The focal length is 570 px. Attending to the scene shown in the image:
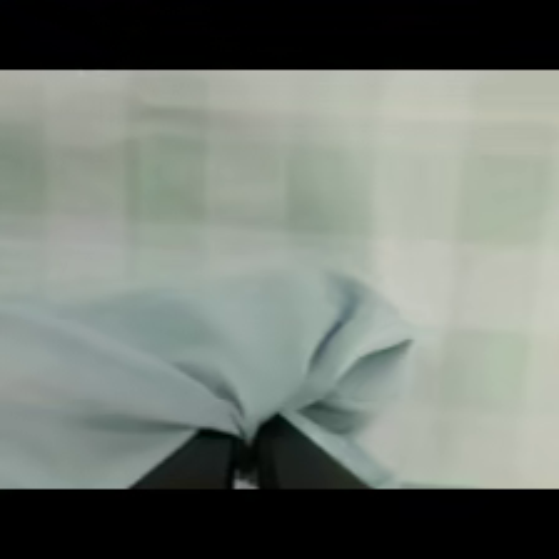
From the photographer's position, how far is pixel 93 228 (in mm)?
297

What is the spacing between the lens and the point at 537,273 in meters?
0.286

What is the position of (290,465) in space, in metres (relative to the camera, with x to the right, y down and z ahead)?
(0.012, 0.039, 0.145)

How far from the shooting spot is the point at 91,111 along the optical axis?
287 mm

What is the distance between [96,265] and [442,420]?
0.623 feet

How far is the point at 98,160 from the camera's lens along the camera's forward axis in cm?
29.1

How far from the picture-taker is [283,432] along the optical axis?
167mm

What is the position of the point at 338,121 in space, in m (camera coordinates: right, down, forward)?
(0.047, -0.093, 0.280)

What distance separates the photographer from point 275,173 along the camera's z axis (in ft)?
0.938

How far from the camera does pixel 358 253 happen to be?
29.1cm

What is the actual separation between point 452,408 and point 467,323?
0.044 meters

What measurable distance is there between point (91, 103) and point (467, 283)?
0.210 metres

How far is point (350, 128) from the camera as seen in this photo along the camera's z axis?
28.0 cm

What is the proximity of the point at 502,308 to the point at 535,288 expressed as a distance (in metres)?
0.018

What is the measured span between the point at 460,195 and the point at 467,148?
0.023 meters

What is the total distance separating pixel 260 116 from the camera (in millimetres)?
282

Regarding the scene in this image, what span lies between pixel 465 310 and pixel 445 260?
28 mm

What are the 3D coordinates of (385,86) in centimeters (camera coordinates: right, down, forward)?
(6.9, -10.8, 27.5)
